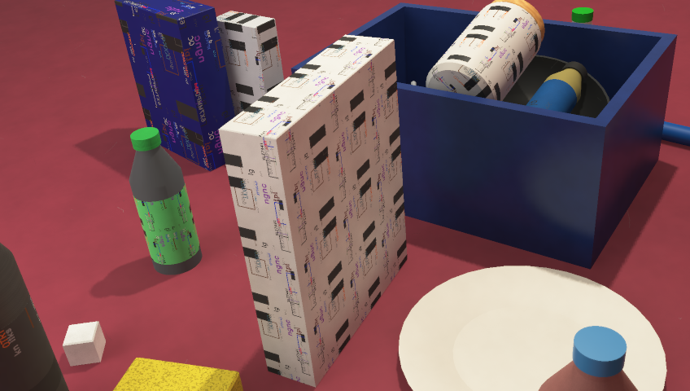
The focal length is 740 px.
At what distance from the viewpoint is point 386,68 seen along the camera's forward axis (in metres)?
0.69

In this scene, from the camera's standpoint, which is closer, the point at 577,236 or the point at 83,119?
the point at 577,236

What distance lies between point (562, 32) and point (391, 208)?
0.36 meters

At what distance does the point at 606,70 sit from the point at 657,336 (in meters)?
0.39

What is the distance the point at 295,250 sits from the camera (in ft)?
1.97

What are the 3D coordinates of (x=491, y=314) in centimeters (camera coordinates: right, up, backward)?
(14.6, -11.8, -73.6)

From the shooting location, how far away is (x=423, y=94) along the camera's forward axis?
0.80 metres

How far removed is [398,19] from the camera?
1.05 m

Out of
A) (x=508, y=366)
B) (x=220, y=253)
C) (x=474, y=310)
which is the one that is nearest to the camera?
(x=508, y=366)

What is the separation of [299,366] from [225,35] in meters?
0.51

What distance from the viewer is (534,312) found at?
0.73 m

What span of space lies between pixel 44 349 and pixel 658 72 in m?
0.70

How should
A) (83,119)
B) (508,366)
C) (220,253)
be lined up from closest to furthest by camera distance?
(508,366)
(220,253)
(83,119)

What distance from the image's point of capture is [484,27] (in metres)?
0.82

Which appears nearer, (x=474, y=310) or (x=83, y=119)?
(x=474, y=310)

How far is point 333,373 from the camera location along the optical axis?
0.69m

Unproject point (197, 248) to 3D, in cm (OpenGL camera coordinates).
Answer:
(-17.1, -6.1, -85.5)

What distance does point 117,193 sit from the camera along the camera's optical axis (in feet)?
3.34

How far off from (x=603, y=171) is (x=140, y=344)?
49.7 cm

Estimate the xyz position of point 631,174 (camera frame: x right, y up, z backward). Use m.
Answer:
(0.329, 0.024, -0.846)

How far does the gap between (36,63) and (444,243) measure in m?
1.03

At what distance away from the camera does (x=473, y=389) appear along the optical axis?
2.150 ft
